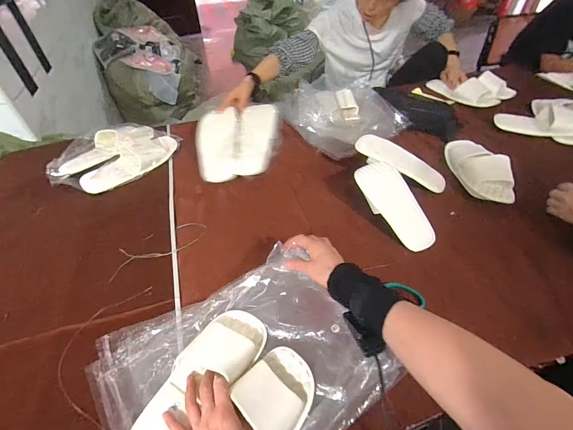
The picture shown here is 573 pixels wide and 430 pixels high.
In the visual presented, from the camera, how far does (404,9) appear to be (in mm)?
1118

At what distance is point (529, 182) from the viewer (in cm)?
73.8

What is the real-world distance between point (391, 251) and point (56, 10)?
2133mm

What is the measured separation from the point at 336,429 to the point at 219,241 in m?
0.40

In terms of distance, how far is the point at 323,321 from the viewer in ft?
1.67

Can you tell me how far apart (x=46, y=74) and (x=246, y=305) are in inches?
64.25

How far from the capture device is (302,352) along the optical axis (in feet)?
1.56

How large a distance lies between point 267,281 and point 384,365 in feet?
0.73

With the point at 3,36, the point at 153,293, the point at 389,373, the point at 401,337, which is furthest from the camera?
the point at 3,36

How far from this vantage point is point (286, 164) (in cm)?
82.4

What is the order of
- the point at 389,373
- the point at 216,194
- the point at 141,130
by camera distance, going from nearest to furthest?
the point at 389,373
the point at 216,194
the point at 141,130

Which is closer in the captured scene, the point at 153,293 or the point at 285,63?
the point at 153,293

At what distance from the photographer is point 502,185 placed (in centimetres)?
70.0

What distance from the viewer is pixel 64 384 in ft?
1.44

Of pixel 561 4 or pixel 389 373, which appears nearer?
pixel 389 373

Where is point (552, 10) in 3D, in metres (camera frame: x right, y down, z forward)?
(1.465, -1.128, 1.640)

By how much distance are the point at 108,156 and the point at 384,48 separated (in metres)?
1.13

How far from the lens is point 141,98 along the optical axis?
6.709 feet

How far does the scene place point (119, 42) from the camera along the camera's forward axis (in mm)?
2102

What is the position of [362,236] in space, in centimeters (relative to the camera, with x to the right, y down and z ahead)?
(16.6, 4.7, 64.7)

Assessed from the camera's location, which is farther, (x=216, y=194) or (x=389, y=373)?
(x=216, y=194)

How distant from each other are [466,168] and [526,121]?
1.207ft

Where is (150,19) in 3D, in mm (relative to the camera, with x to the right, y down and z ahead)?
(-1052, -1517, 2309)
